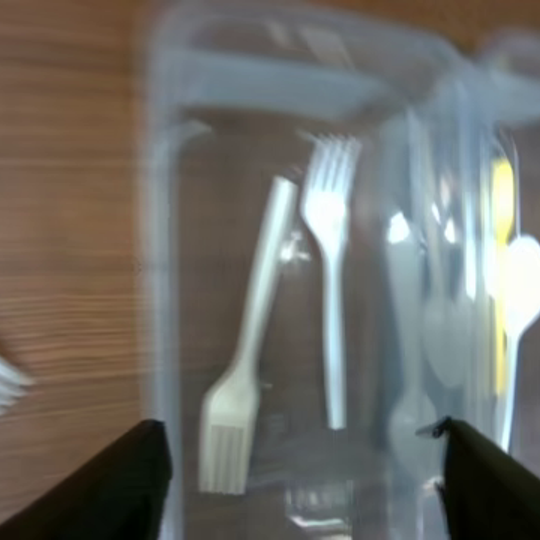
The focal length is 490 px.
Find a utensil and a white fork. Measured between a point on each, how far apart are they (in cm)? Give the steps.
Utensil: at (228, 411), depth ≈ 26.9 cm
White fork: at (332, 165), depth ≈ 29.0 cm
Difference in the image plane ≈ 15.2 cm
Depth difference = 29.0 − 26.9 = 2.1 cm
Distance = √(difference in the image plane² + depth difference²) = √(15.2² + 2.1²) = 15.3 cm
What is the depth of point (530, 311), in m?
0.331
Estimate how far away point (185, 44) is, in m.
0.256
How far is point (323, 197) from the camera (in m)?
0.288
